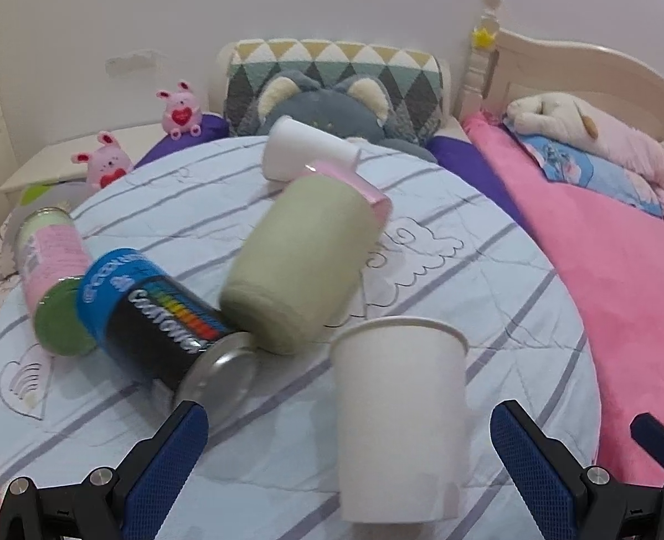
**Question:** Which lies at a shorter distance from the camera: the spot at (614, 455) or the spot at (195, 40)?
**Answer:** Pretty sure it's the spot at (614, 455).

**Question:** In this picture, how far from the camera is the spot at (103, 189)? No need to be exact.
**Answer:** 36 cm.

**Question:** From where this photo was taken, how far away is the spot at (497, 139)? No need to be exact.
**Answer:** Estimated at 93 cm.

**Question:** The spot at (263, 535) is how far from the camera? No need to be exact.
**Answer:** 13 cm.

